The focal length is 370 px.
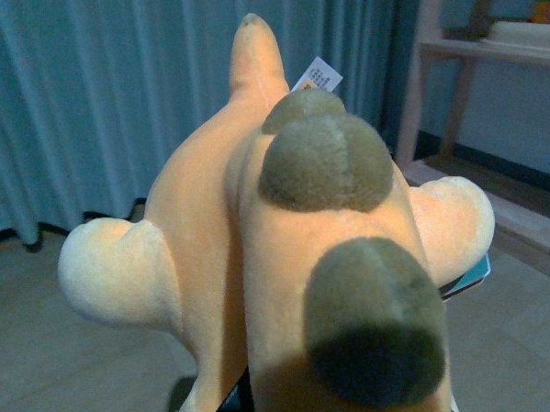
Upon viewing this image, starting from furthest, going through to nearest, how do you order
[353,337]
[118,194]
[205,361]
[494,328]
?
[118,194] → [494,328] → [205,361] → [353,337]

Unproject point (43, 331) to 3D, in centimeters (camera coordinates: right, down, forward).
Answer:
(-46.6, 25.3, 73.2)

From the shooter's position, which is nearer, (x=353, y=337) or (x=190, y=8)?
(x=353, y=337)

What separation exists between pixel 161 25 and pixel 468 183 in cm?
97.0

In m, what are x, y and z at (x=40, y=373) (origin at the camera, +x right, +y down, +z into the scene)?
(-0.422, 0.303, 0.654)

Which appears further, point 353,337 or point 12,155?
point 12,155

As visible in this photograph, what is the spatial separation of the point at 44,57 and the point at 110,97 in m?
0.162

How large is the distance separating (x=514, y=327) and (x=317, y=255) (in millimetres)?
866

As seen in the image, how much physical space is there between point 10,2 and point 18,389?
0.742 meters

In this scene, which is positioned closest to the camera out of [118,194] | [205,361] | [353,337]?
[353,337]

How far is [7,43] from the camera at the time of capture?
0.766 metres

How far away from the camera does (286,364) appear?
0.059 m

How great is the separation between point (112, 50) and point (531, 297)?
3.736 feet

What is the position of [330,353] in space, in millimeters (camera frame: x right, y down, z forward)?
(8, 22, 55)

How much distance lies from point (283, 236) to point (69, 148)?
41.70 inches

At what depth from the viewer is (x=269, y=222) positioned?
0.068 m

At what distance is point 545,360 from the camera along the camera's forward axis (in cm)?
67.3

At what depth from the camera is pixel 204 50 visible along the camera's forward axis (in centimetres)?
100.4

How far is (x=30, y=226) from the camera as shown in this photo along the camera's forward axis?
3.142 ft

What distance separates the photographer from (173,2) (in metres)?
0.916

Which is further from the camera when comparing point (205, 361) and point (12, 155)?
point (12, 155)

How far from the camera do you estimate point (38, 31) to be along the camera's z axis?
810mm

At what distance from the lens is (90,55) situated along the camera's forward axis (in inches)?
34.69
